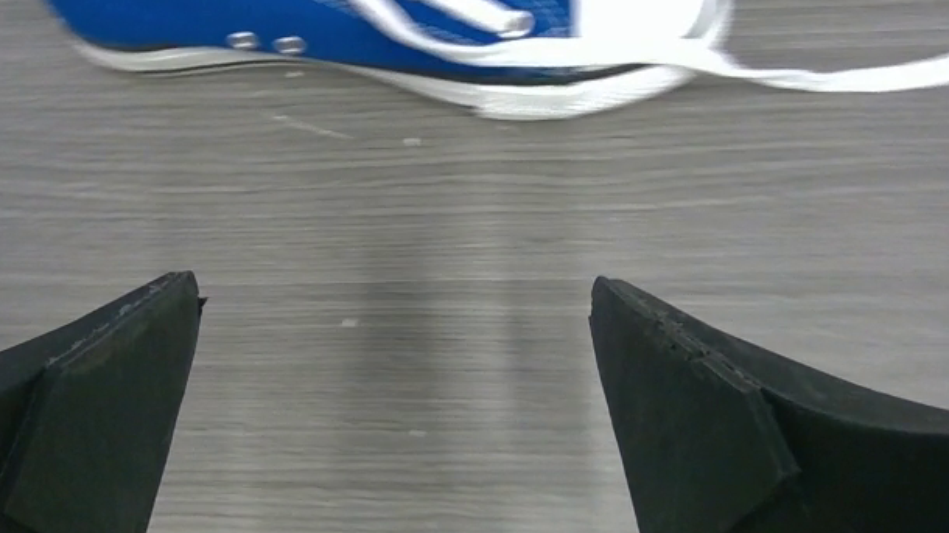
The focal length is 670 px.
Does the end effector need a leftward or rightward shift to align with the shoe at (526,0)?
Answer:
Right
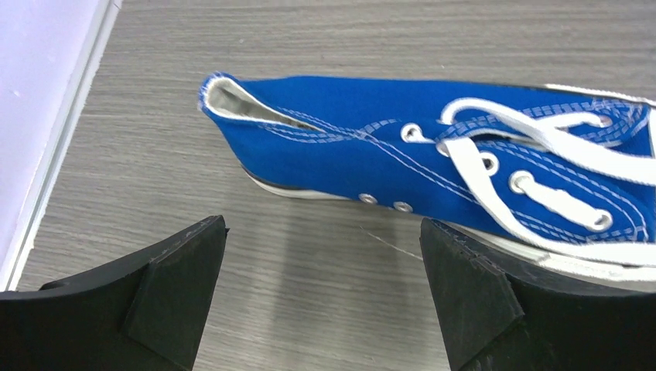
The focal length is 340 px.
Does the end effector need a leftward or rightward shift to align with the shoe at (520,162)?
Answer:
Right
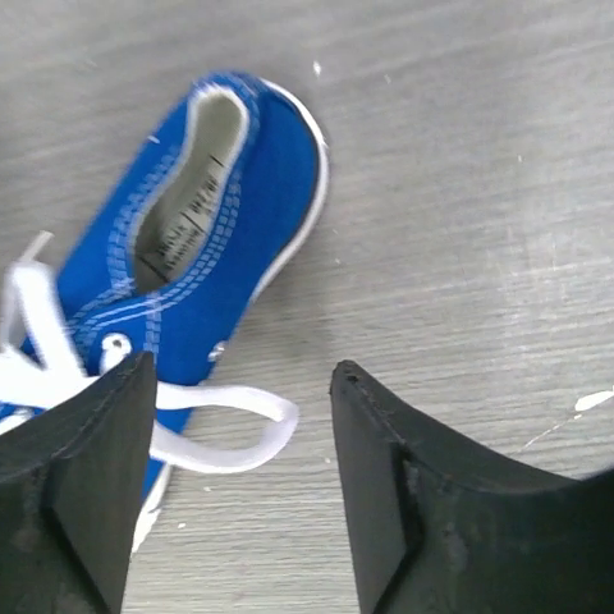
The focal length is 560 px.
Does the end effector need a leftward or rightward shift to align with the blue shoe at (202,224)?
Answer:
Left
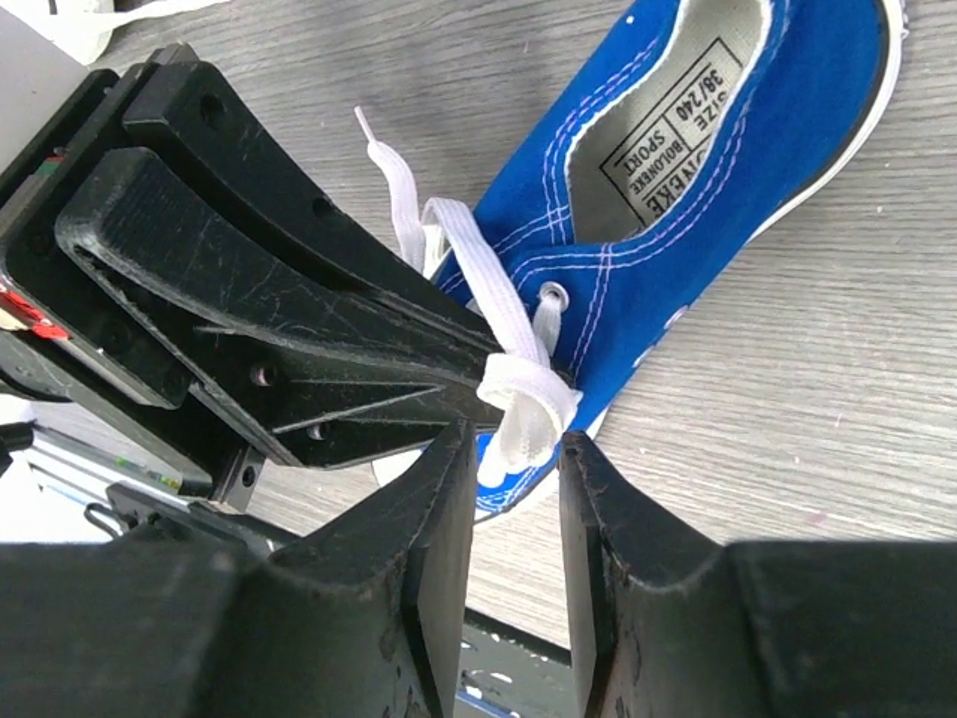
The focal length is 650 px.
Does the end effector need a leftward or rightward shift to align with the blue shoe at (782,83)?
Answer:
Right
